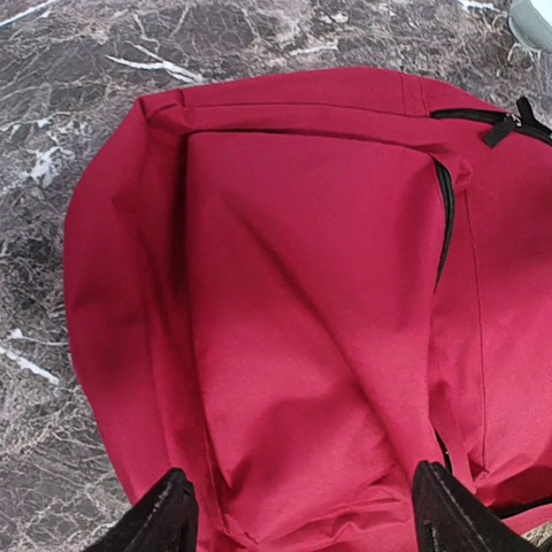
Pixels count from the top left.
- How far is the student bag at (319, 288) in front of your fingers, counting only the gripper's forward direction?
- Close to 11cm.
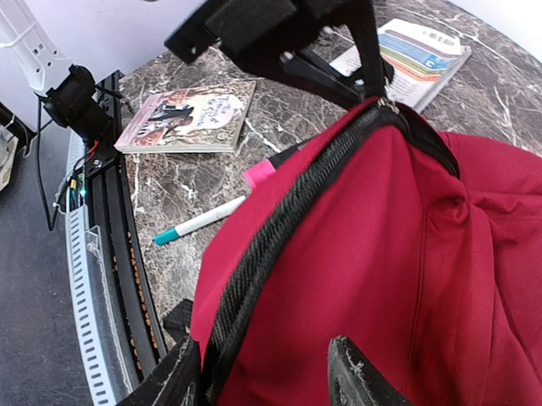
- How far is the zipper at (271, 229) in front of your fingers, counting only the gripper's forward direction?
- Close to 2cm.
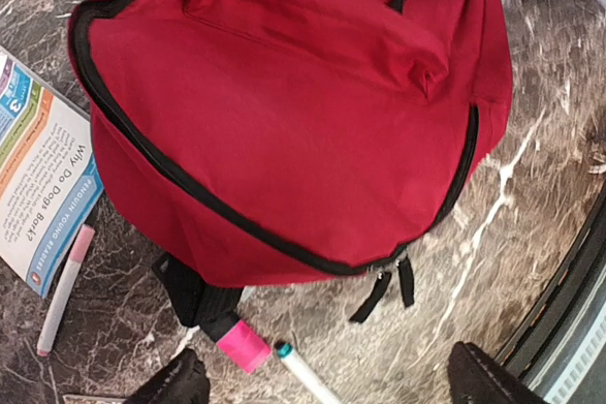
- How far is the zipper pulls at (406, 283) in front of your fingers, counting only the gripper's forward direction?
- Close to 13cm.
